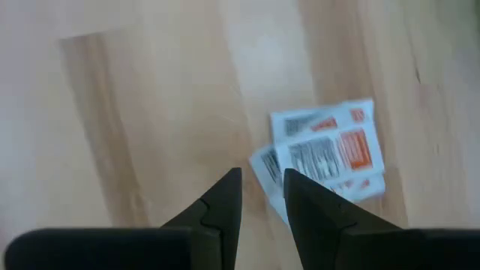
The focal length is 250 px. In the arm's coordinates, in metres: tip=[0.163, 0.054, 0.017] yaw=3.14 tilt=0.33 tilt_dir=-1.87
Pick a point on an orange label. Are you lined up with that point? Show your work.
Orange label: at (355, 151)
Going straight down, the gripper lands at: (252, 162)
Offset right in the image ~ 0.066 m
Offset up in the image ~ 0.007 m
Image right, in the arm's axes = (cos(yaw), sin(yaw)) = (cos(3.14), sin(3.14)) = (-1.000, 0.002)
Image up, in the arm's axes = (-sin(yaw), cos(yaw)) = (-0.002, -1.000)
Move = offset right * image right + offset up * image up = 0.066 * (-1.000, 0.002) + 0.007 * (-0.002, -1.000) = (-0.066, -0.007) m
Target = tip + move = (0.163, 0.054) + (-0.066, -0.007) = (0.097, 0.047) m
Distance to move = sqrt((-0.066)**2 + (-0.007)**2) = 0.066 m
Lined up (within 0.02 m)? 0.066 >= 0.02, so no
